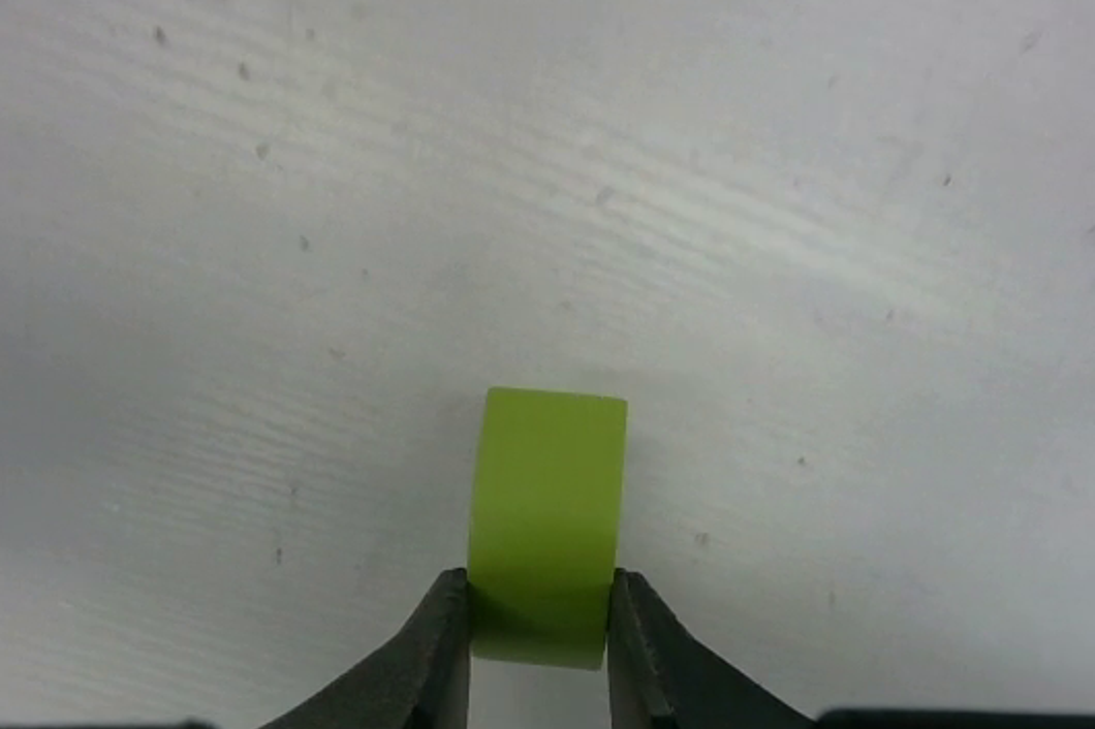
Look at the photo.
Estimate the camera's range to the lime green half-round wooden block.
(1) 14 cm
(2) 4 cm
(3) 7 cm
(1) 14 cm
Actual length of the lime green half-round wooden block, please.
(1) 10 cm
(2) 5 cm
(2) 5 cm
